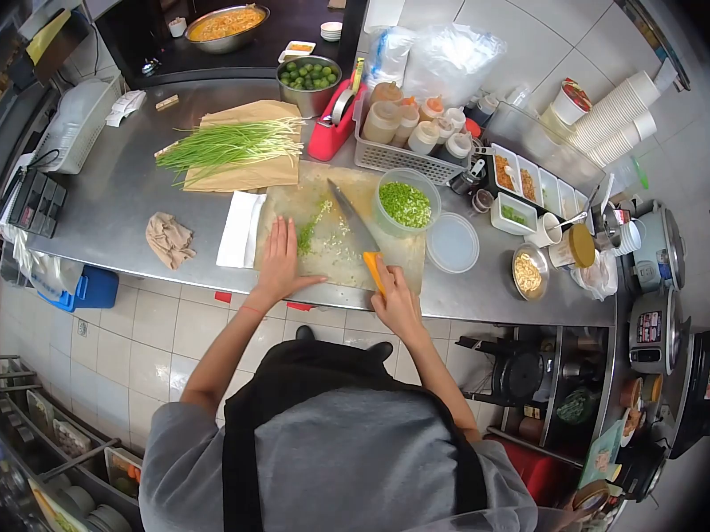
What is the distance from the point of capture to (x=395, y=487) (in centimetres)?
15.3

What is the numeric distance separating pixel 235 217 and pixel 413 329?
0.40 meters

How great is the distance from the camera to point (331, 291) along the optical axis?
0.53 meters

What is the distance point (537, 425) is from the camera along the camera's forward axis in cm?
111.2

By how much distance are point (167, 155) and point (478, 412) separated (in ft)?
6.43

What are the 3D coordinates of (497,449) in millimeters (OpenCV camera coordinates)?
(194, 243, 266)

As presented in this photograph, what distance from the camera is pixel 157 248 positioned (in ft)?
1.56

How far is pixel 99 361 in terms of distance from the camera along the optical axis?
3.638 ft

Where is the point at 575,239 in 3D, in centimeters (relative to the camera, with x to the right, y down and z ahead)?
(60.9, -7.6, 56.6)

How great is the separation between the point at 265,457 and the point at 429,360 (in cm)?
32.7

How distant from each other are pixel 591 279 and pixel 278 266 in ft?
3.06

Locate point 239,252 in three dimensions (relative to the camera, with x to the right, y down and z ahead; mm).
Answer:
(-224, -27, 498)

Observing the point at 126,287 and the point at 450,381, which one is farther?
the point at 126,287

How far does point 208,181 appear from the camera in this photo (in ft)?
1.74

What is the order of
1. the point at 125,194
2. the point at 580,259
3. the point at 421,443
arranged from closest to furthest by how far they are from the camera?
1. the point at 421,443
2. the point at 125,194
3. the point at 580,259

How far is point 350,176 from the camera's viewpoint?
0.58 metres

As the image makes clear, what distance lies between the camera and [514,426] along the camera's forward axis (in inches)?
50.13

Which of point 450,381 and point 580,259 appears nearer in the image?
point 450,381

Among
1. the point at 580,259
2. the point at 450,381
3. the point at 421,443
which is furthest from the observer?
the point at 580,259

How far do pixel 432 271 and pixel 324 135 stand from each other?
370 mm

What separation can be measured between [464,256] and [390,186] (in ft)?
0.77

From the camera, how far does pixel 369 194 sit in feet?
1.89
